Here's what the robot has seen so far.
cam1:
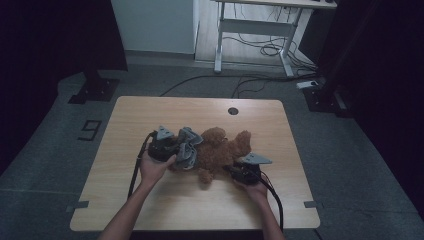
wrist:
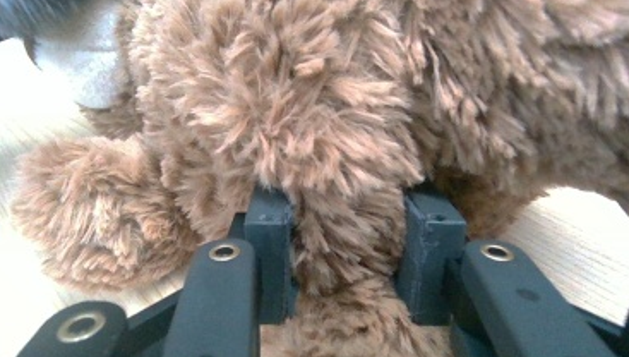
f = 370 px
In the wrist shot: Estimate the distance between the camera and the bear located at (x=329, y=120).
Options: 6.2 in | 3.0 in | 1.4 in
3.0 in
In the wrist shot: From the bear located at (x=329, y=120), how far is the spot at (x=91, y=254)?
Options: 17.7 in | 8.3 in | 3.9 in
3.9 in
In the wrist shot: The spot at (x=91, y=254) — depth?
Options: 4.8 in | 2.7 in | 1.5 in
4.8 in
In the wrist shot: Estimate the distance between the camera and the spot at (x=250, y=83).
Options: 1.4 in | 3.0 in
3.0 in
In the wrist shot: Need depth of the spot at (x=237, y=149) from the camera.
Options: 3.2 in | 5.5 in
3.2 in
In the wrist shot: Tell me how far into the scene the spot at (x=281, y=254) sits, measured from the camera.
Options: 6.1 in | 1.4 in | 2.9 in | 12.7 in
2.9 in
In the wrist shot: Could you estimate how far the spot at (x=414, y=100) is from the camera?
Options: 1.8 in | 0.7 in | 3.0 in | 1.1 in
3.0 in
